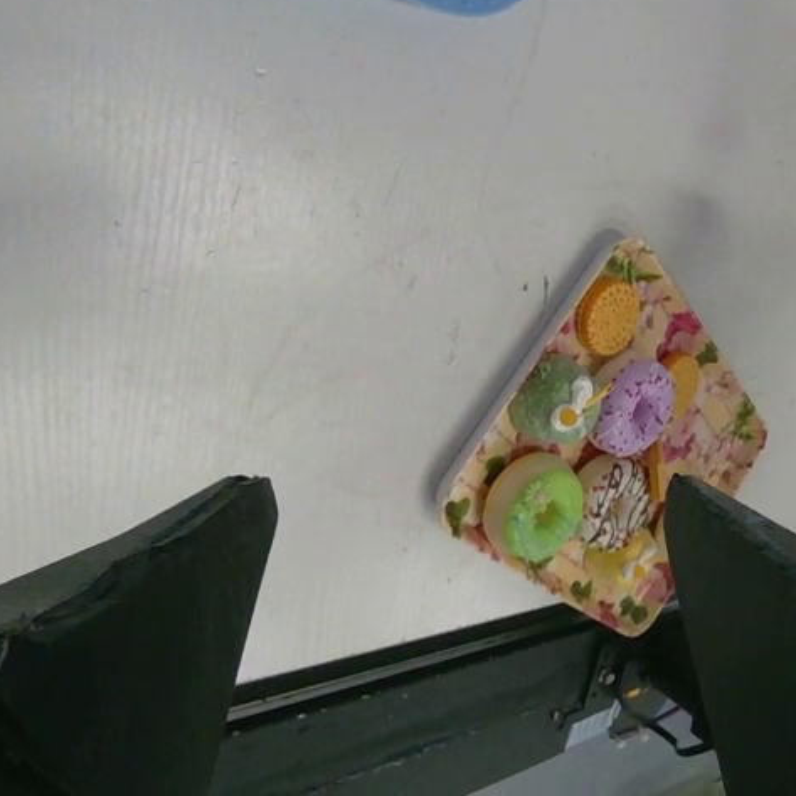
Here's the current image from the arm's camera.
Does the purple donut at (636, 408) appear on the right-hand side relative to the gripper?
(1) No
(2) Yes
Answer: 2
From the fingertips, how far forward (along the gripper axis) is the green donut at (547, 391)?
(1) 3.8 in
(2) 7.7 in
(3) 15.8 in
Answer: 2
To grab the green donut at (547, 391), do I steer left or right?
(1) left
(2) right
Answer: 2
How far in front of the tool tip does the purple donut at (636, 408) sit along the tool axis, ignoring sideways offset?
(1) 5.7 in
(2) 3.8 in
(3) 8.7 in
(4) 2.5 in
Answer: 3
